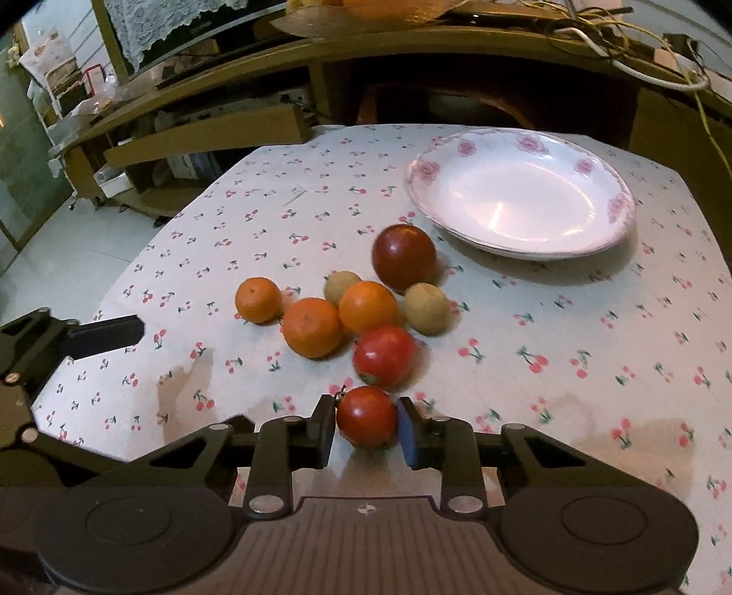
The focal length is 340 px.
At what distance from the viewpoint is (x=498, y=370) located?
0.174 m

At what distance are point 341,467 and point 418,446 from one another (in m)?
0.078

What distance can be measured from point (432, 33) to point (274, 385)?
37.6 cm

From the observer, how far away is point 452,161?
0.276 metres

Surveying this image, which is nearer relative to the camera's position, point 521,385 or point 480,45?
point 521,385

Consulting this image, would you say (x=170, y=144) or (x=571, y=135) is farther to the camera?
(x=170, y=144)

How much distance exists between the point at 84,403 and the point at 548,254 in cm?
35.9

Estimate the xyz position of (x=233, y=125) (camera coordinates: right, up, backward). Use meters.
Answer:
(-0.206, 0.297, -0.419)

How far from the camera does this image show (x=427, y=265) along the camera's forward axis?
20.3 cm

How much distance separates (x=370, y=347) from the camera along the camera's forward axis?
6.71 inches

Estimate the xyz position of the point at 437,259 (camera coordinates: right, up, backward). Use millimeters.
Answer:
(47, 44, -231)

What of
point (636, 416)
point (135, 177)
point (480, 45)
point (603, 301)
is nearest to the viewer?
point (636, 416)

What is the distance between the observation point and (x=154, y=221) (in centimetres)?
90.4

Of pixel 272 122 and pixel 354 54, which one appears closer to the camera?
pixel 354 54

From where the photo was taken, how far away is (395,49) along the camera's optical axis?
293 mm

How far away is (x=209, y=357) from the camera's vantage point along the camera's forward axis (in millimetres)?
215

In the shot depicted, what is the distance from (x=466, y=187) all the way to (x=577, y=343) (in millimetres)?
162

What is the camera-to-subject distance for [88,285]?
33.02 inches

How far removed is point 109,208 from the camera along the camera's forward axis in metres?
1.135

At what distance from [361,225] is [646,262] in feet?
0.767

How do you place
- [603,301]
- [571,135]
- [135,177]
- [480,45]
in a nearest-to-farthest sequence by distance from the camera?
[603,301]
[480,45]
[571,135]
[135,177]

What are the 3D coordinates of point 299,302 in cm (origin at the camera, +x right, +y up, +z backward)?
(-4.1, 1.1, -19.6)

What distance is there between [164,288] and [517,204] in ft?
1.034
